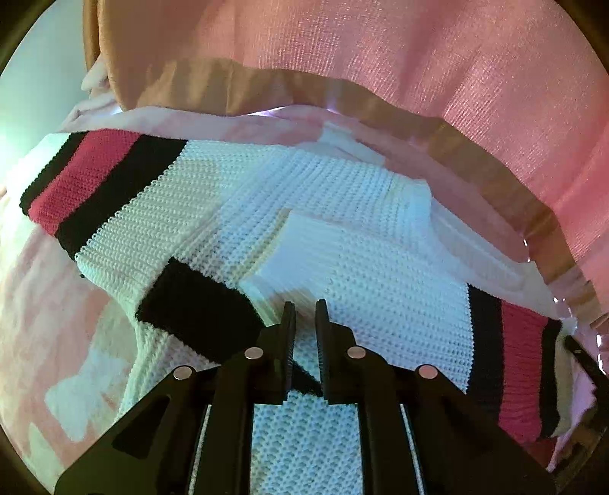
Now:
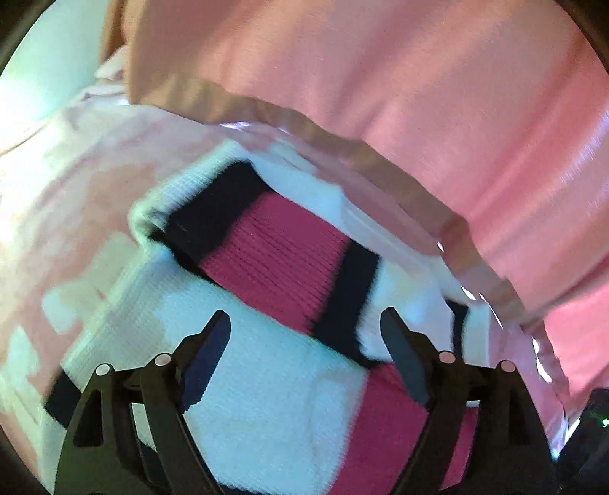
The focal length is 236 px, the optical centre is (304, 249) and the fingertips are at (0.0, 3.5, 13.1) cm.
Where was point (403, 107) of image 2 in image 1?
[487, 71]
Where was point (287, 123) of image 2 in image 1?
[338, 101]
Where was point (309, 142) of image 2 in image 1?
[368, 123]
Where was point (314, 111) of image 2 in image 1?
[377, 81]
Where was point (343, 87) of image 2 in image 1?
[411, 45]
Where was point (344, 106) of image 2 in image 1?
[414, 72]
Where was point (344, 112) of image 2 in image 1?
[415, 80]
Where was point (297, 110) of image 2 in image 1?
[352, 81]
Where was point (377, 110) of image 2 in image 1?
[456, 77]
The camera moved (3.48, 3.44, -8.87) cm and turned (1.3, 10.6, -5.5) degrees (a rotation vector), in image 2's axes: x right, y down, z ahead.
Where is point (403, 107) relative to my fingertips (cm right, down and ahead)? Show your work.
In image 1: (487, 71)
Lens distortion: too large to triangulate
Depth ≈ 23.8 cm
Right of the camera ≈ 12.4 cm
Down from the camera ≈ -17.9 cm
From the fingertips = (right, down, depth) - fingertips = (12.4, -17.9, 23.8) - (0.0, 3.5, 13.1) = (12.4, -21.4, 10.7) cm
Between the fingers? no
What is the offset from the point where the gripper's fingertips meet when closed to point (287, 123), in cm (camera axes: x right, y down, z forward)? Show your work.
In image 1: (338, 101)
Lens distortion: too large to triangulate
Depth ≈ 29.4 cm
Right of the camera ≈ -2.5 cm
Down from the camera ≈ -17.4 cm
From the fingertips = (right, down, depth) - fingertips = (-2.5, -17.4, 29.4) - (0.0, 3.5, 13.1) = (-2.5, -20.9, 16.3) cm
Between the fingers? no
